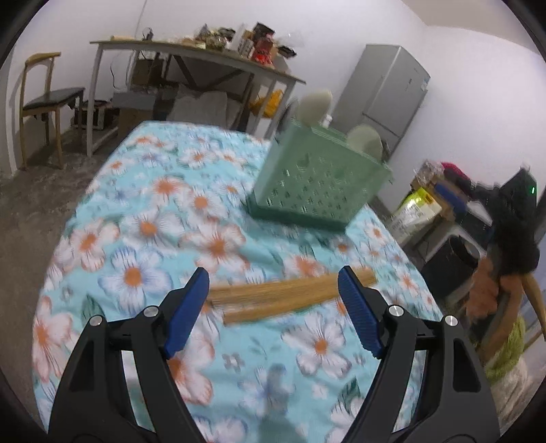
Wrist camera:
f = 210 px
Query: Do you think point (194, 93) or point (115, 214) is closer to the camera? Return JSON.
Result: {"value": "point (115, 214)"}
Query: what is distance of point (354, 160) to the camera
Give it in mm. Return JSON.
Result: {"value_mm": 257}
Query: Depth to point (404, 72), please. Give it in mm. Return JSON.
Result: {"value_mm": 1417}
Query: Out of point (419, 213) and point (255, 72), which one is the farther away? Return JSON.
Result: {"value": "point (419, 213)"}
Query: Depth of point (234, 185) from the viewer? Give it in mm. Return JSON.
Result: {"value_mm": 315}
